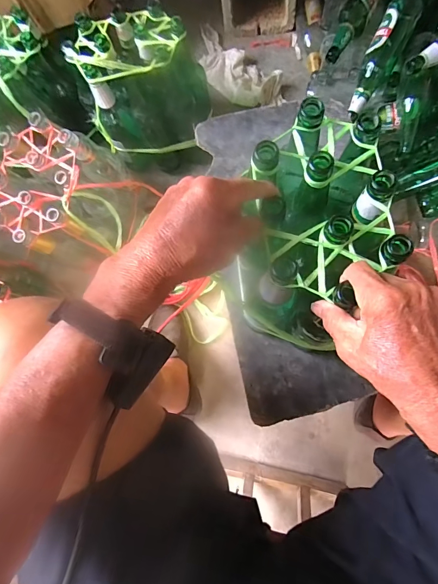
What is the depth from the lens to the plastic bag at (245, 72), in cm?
90.9
